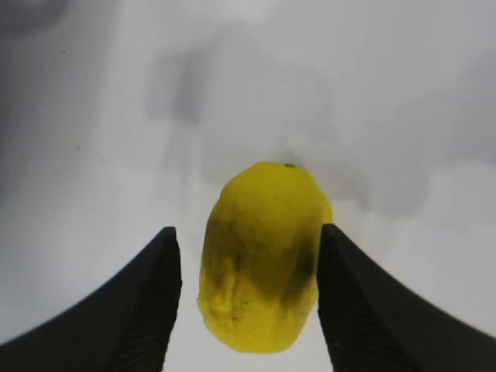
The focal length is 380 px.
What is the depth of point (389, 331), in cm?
6.7
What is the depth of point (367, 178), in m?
0.153
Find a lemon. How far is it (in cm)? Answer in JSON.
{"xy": [257, 297], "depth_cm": 11.6}
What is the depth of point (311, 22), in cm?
16.0
